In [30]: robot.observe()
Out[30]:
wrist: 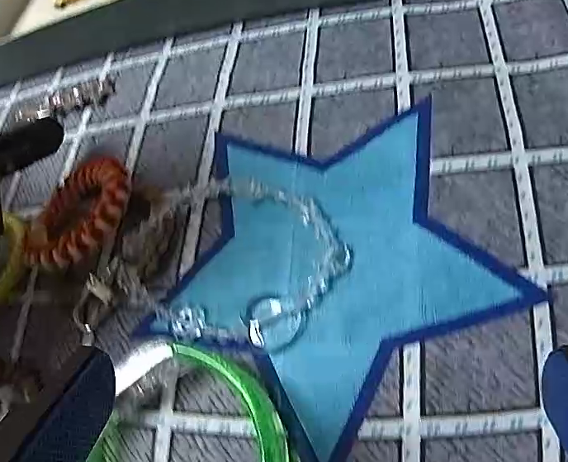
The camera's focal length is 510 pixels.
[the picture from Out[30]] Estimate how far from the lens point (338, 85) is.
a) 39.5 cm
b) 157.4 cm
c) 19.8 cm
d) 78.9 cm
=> c
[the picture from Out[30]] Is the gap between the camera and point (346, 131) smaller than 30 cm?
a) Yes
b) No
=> a
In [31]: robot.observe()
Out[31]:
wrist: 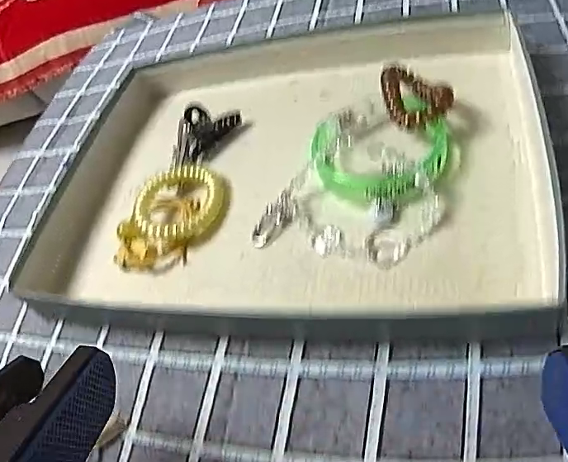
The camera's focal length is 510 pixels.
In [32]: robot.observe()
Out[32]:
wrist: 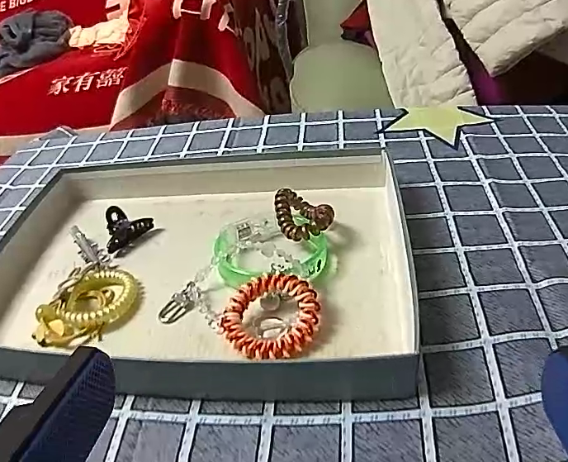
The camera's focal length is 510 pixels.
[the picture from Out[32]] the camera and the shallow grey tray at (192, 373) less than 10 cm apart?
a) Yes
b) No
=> b
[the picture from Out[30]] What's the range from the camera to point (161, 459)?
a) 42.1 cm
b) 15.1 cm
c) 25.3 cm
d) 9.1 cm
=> b
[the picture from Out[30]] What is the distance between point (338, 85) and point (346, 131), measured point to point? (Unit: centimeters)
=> 2.4 cm
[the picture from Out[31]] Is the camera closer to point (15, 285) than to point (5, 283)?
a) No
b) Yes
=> b
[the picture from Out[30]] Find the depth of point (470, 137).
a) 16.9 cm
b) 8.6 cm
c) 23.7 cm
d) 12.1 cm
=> a
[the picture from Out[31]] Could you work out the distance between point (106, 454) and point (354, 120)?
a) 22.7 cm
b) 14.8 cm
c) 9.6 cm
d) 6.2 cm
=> a
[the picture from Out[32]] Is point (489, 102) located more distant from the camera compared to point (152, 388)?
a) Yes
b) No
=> a
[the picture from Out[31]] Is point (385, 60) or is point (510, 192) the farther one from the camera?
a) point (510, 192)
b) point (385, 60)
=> b
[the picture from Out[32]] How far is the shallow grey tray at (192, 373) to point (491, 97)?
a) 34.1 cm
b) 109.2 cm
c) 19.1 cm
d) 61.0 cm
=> d
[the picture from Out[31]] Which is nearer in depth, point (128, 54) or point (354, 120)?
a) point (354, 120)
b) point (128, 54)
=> a
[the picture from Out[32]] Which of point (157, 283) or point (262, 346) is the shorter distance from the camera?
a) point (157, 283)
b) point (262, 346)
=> b
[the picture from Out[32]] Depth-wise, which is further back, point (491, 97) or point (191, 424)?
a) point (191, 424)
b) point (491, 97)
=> b
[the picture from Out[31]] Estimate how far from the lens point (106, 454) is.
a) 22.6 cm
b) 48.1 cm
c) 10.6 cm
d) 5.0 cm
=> a
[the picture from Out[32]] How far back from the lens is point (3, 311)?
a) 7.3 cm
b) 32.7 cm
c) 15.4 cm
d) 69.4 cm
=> b
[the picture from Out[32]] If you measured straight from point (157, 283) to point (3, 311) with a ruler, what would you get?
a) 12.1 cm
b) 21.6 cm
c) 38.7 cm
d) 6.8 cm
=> a
